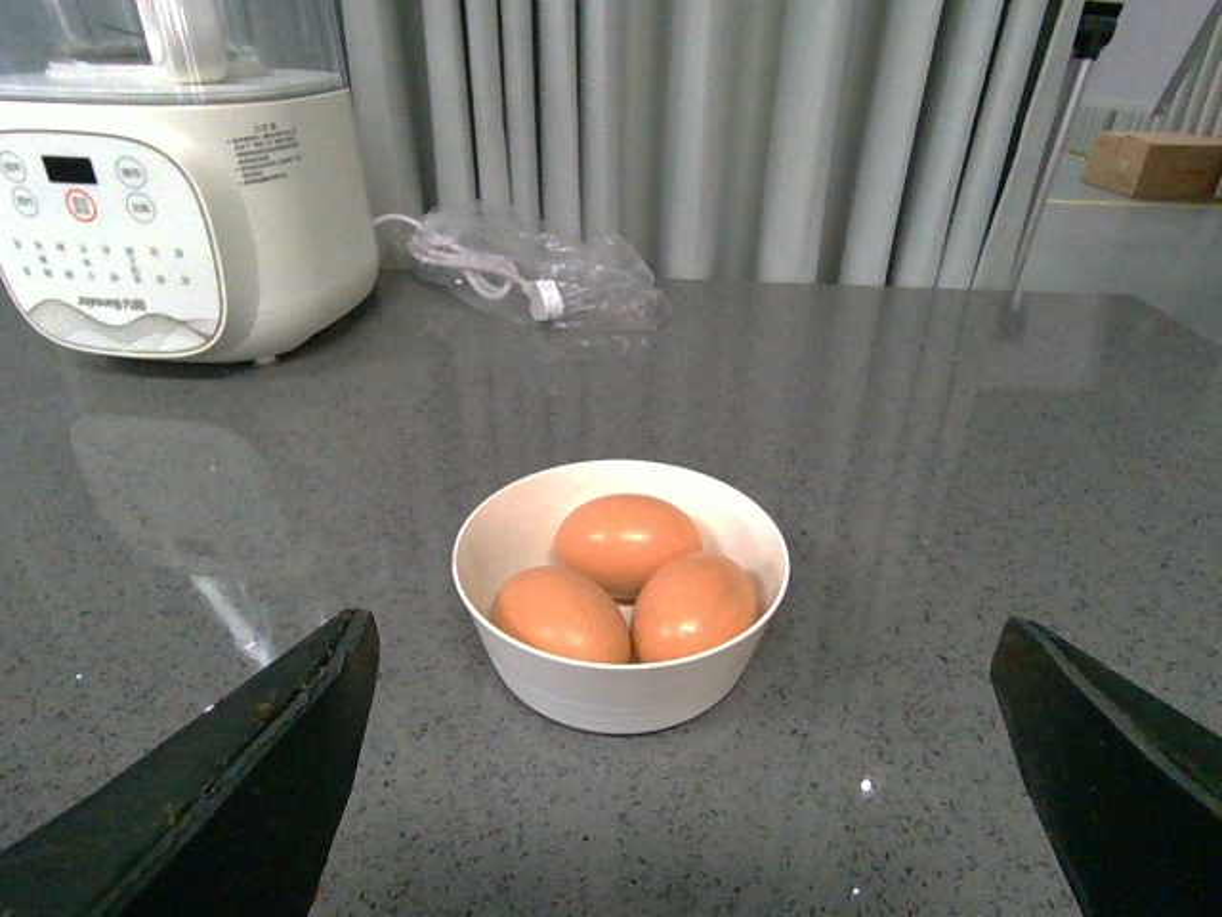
Query: Looking from the bottom of the picture upward, is the egg near x=697, y=602 seen earlier than the white appliance near x=188, y=220?
Result: yes
Query: In this photo, which way should my eyes move to go from the egg near x=697, y=602 to the white appliance near x=188, y=220, right or left?
Result: left
Query: Towing the white appliance near x=188, y=220 and the egg near x=697, y=602 away from the lens together, is the white appliance near x=188, y=220 the trailing one?
Result: no
Query: If I tell you to grab whichever is farther left in the image, which do you take, the egg near x=697, y=602 or the white appliance near x=188, y=220?
Result: the white appliance
Query: If the egg near x=697, y=602 and the white appliance near x=188, y=220 were slid sideways until both sat on one line of sight from the camera, which would block the view of the other, the egg near x=697, y=602 or the white appliance near x=188, y=220?
Result: the egg
